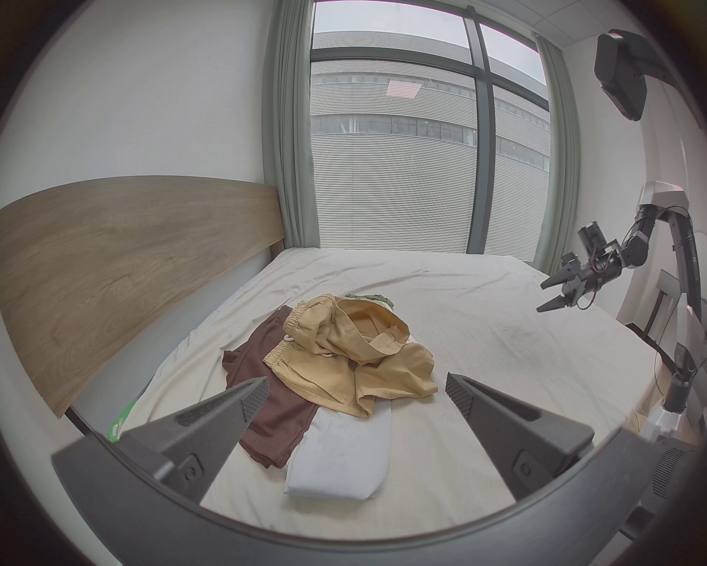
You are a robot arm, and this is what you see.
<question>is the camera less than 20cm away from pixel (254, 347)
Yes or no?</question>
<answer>No.</answer>
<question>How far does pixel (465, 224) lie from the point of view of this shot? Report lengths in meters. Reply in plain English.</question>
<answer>Pixel (465, 224) appears at a camera distance of 1.441m.</answer>
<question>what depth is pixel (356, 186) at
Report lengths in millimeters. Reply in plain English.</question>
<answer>The depth of pixel (356, 186) is 1345mm.</answer>
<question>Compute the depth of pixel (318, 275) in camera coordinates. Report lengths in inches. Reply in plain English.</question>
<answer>Relative to the camera, pixel (318, 275) sits at a depth of 36.3in.</answer>
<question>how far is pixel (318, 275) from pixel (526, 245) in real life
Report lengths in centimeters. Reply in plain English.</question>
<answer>The segment joining pixel (526, 245) and pixel (318, 275) has a length of 188.4cm.</answer>
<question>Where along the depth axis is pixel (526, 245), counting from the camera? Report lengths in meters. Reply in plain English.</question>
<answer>Relative to the camera, pixel (526, 245) sits at a depth of 1.385m.</answer>
